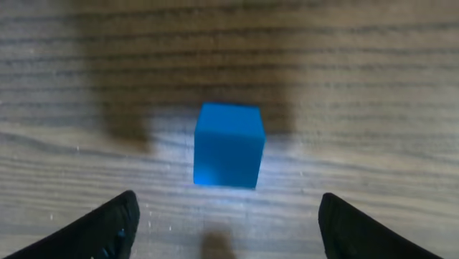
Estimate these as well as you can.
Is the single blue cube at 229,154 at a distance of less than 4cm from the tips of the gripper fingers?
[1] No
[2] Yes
[2] Yes
